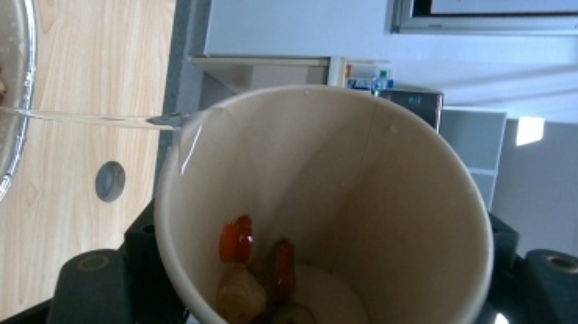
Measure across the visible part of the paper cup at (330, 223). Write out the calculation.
True size ≈ 6.9 cm
Endpoints: (155, 223), (487, 223)
Size in the image = 487 − 155 = 332 px
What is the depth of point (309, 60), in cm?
146.5
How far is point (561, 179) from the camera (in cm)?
195.4
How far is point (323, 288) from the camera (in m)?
0.135
